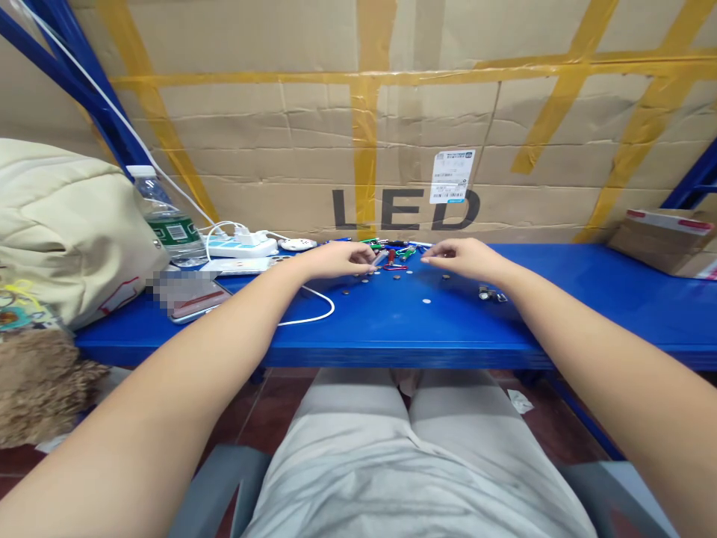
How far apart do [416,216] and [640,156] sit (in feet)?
1.45

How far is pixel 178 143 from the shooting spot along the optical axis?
462 mm

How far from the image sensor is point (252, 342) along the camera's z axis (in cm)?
22.9

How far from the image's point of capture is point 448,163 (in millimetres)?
467

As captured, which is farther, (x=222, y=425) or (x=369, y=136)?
(x=222, y=425)

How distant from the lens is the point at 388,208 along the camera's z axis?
53.8 cm

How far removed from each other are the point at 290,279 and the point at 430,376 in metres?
0.45

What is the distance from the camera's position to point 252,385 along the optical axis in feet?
3.31

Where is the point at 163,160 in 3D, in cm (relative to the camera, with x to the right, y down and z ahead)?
(-39.5, -29.1, 48.8)

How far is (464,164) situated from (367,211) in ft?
0.75

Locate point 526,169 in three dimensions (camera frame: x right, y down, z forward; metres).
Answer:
(0.337, -0.265, 0.465)

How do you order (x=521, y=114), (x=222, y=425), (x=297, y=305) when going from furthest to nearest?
(x=222, y=425)
(x=521, y=114)
(x=297, y=305)

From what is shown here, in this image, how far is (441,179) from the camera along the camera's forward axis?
49.1 centimetres

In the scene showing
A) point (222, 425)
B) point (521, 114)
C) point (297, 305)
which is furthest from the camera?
point (222, 425)

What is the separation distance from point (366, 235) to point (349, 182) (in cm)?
16.1

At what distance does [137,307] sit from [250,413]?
864 mm

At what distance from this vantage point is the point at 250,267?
1.400 feet

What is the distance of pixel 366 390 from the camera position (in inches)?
17.53

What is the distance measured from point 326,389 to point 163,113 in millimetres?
722

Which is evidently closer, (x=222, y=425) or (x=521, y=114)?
(x=521, y=114)

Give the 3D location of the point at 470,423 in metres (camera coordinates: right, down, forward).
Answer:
(0.179, 0.325, 0.370)

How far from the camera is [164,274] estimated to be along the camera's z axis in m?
0.36
